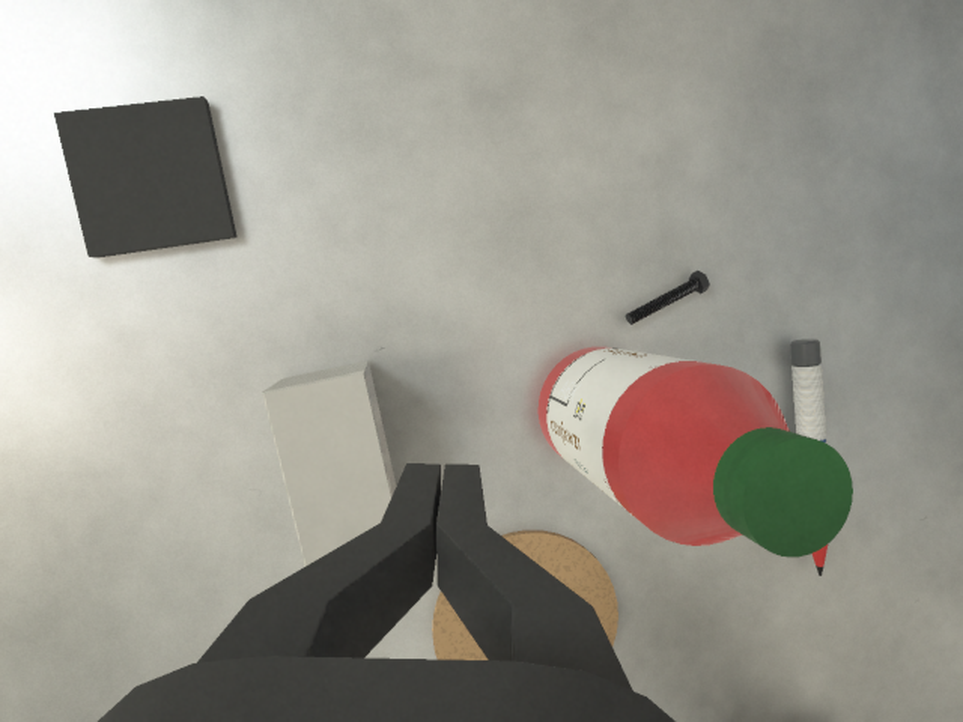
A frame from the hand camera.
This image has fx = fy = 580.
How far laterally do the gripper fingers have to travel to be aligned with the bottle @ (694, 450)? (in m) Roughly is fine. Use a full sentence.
The lateral offset of the bottle @ (694, 450) from the gripper fingertips is 0.07 meters to the right.

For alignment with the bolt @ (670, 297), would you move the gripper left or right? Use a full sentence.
To bring the tool in line with the bolt @ (670, 297), nudge it right.

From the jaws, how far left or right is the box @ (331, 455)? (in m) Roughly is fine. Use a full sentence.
The TCP must translate sideways to align with the box @ (331, 455), by 0.05 meters to the left.

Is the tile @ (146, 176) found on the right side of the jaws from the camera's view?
No.

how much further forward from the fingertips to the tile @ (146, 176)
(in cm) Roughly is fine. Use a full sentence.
The fingertips would draw level with the tile @ (146, 176) after a forward move of 12 centimeters.

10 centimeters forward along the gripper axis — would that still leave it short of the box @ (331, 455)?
No.

